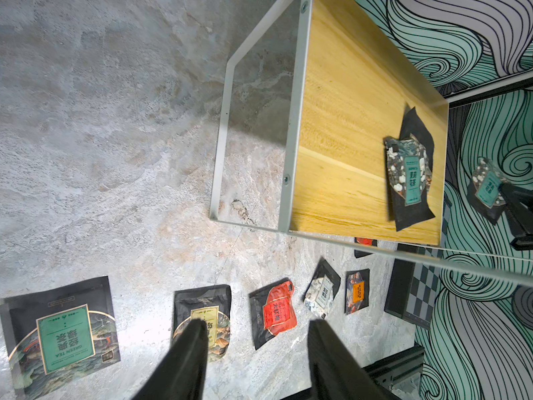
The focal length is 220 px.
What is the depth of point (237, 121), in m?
0.32
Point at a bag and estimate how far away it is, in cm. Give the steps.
Location: (58, 324)
Edges: (51, 289), (71, 380)
Size in pixels = √((71 − 51)² + (380 − 289)²) = 93 px
Physical size ≈ 8.8 cm
Distance = focal length × physical size / size in pixels = 220 × 8.8 / 93 = 20.8 cm
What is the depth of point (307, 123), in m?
0.17
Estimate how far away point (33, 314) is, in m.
0.20
